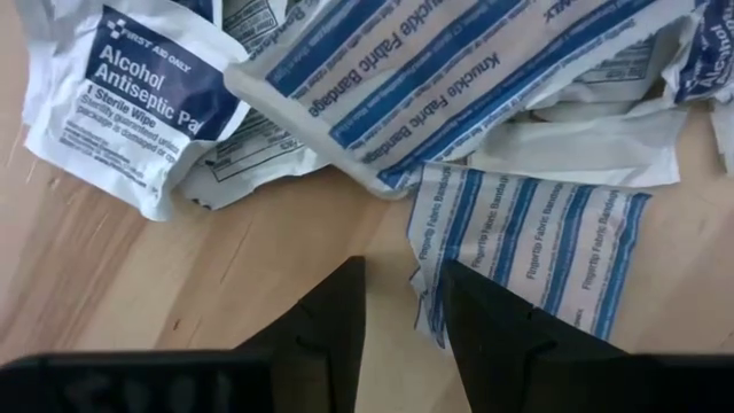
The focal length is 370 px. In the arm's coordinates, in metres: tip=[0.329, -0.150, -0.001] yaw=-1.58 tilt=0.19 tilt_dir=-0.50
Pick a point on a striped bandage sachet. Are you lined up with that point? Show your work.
Striped bandage sachet: at (539, 248)
Spot straight below the gripper: (402, 270)
Gap right in the image ≈ 0.041 m
Gap up in the image ≈ 0.007 m
Image right, in the arm's axes = (cos(yaw), sin(yaw)) = (cos(-1.58), sin(-1.58)) = (-0.009, -1.000)
Image up, in the arm's axes = (-sin(yaw), cos(yaw)) = (1.000, -0.009)
Move = gap right · image right + gap up · image up = 0.041 · (-0.009, -1.000) + 0.007 · (1.000, -0.009) = (0.007, -0.041) m
Goal = tip + move = (0.329, -0.150) + (0.007, -0.041) = (0.336, -0.191) m
Length of the move = √(0.007² + (-0.041)²) = 0.042 m
Lined up (within 0.02 m)? 0.042 ≥ 0.02, so no
